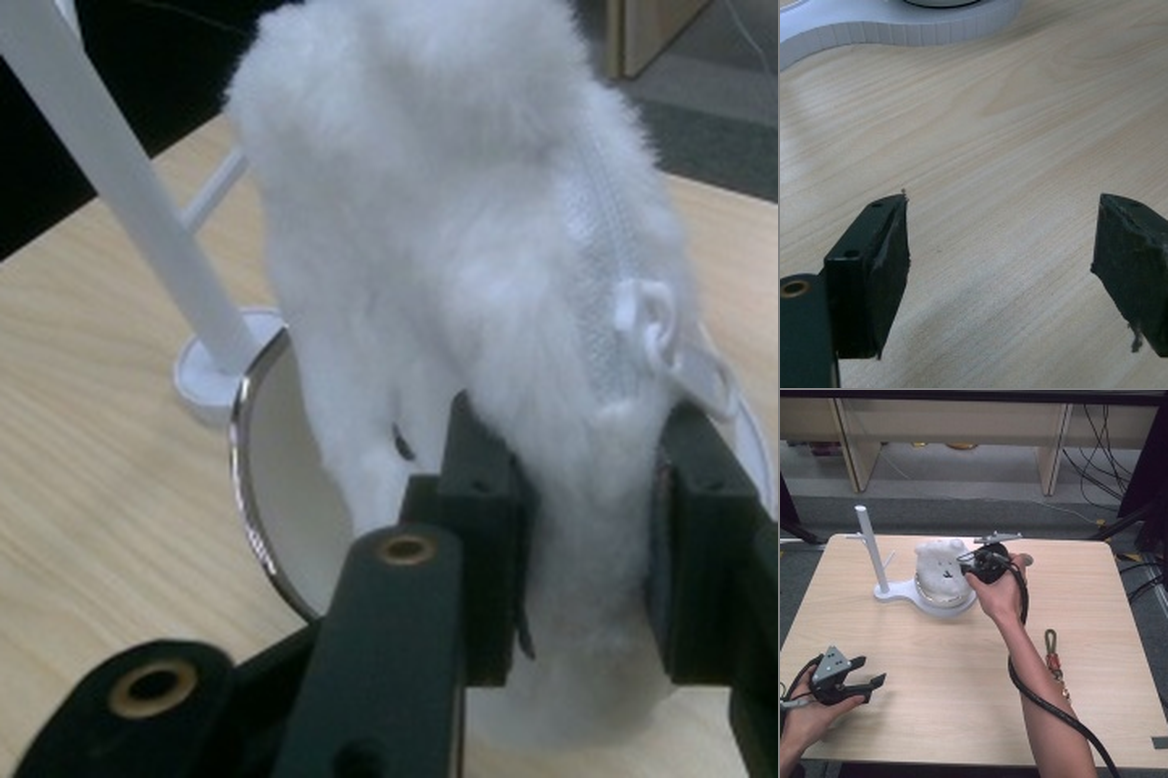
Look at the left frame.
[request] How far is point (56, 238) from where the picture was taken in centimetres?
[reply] Around 44.4 cm.
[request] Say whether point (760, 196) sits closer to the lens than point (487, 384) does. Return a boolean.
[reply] False
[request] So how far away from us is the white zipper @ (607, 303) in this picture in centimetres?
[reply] Around 7.9 cm.
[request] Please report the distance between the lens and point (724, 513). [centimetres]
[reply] Around 7.0 cm.
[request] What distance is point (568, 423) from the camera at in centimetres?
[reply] Around 8.0 cm.
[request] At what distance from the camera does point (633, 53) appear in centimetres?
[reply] Around 153.0 cm.
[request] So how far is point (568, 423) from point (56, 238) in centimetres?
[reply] Around 43.0 cm.
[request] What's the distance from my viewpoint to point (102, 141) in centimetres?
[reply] Around 24.1 cm.
